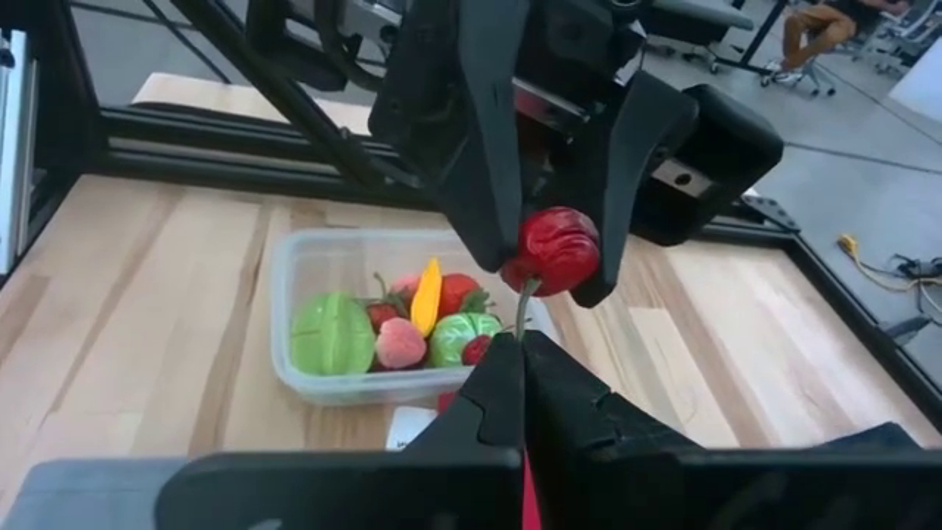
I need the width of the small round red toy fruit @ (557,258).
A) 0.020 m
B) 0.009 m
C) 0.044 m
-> A)
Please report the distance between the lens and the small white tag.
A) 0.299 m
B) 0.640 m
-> A)
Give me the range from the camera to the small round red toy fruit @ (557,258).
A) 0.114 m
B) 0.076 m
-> A)
